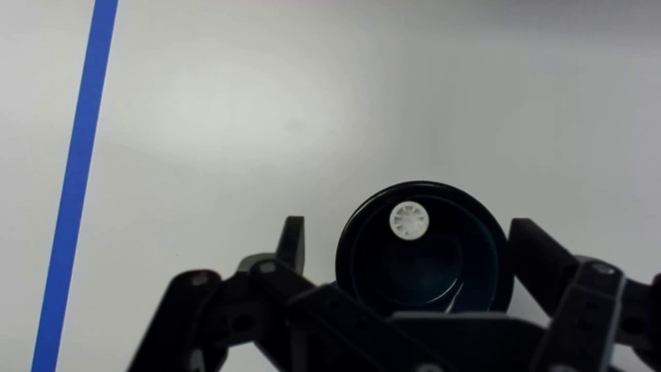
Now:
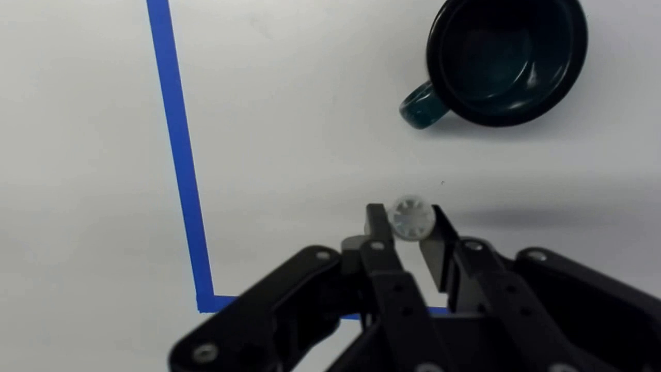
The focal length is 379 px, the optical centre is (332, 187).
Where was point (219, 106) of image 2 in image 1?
[117, 256]
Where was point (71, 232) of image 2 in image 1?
out of view
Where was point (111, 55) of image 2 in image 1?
[17, 180]
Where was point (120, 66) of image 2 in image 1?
[22, 194]
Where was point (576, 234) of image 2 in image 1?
out of view
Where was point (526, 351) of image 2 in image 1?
on the gripper
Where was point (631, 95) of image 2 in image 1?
hidden
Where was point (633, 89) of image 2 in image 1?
hidden
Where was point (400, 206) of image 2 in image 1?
moved
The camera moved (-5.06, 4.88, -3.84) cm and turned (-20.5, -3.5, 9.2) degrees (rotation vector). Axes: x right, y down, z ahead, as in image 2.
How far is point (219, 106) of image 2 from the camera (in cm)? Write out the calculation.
Match in image 1: (117, 256)
Lens distortion: small
With the camera's turn undone = (117, 256) rotated by (20.5, 3.5, -9.2) degrees = (152, 150)
Disparity in x = 152 - 219 = -67 px
Pixels from centre = 152 - 332 = -180 px
Depth = (focal length · move right - pixels from centre · move ahead) / disparity = (379 · (-5.06) - (-180) · (-3.84)) / (-67) = (-1917.74 - 691.2) / (-67) = -2608.94 / (-67) = 38.9 cm
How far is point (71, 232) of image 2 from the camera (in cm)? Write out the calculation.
Match in image 1: out of view, so can't triangulate
Depth ≈ 47.0 cm
